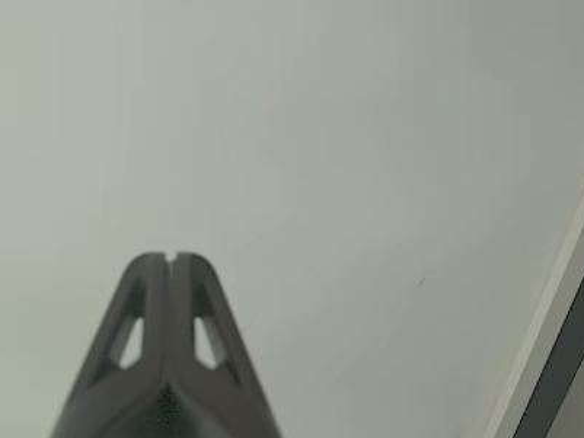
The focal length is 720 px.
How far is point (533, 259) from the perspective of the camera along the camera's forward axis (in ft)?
2.324

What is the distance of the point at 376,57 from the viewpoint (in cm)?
58.1

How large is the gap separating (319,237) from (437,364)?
0.205m

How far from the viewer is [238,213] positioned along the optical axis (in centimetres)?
61.8

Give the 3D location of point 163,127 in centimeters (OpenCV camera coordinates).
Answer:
(-10.7, -7.5, 56.7)

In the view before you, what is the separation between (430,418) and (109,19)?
528 millimetres

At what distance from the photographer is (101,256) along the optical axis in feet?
1.996

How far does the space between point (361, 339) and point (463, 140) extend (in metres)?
0.216

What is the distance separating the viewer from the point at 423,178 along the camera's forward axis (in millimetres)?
642

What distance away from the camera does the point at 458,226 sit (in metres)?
0.672

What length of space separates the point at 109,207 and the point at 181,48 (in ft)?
0.488

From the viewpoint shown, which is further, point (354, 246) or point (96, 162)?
point (354, 246)

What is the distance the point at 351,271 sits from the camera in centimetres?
67.0

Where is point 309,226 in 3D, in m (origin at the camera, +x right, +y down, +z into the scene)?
(0.012, 0.006, 0.639)

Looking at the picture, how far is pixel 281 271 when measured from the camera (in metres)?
0.654

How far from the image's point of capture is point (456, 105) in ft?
2.021

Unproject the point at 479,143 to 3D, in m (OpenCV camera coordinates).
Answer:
(0.157, -0.065, 0.638)

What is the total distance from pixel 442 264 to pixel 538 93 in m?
0.172

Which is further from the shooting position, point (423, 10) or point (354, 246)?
point (354, 246)

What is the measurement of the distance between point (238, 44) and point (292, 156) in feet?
0.352
